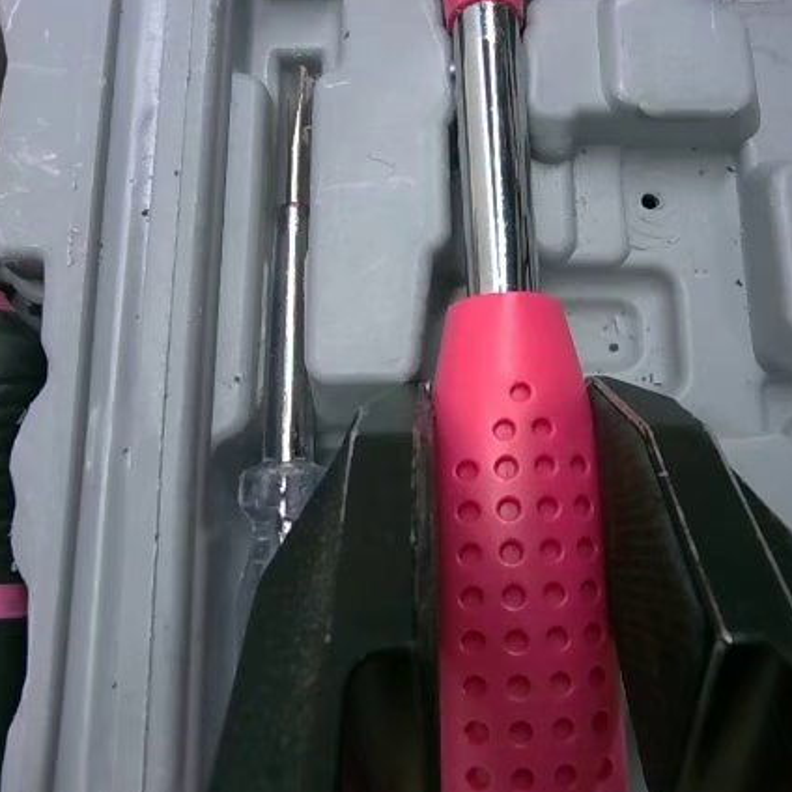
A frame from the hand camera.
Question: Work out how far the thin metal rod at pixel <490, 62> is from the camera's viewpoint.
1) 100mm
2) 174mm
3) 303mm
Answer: 1)

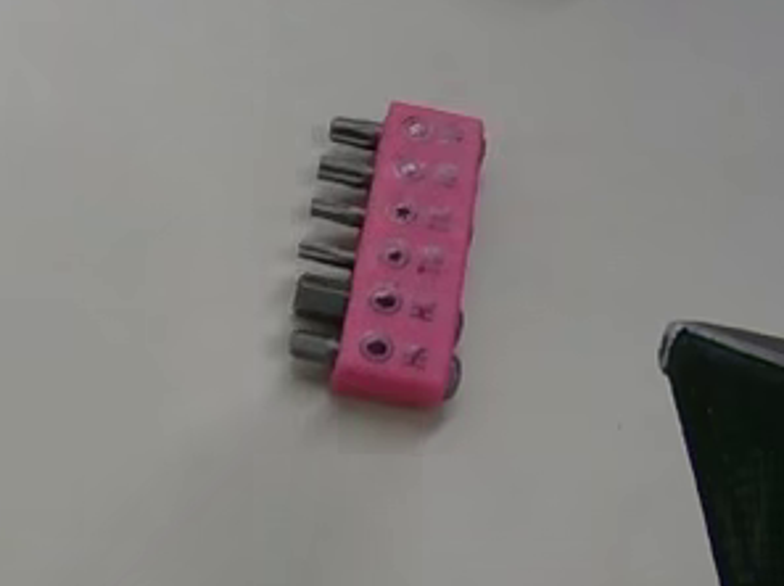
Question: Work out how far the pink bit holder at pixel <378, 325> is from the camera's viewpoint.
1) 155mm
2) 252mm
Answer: 1)

